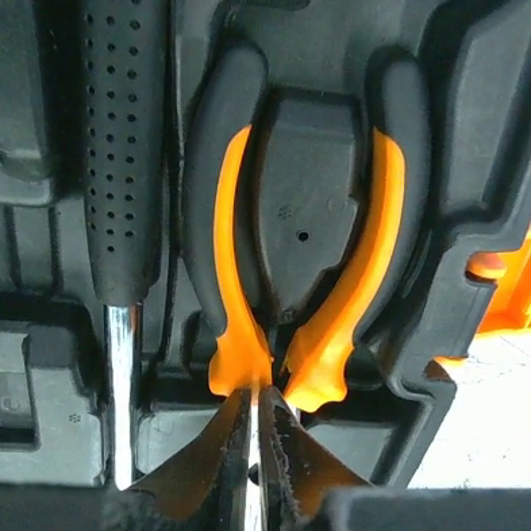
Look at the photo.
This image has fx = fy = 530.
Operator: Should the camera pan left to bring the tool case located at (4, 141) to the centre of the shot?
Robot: yes
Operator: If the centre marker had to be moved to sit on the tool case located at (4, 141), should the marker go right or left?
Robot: left
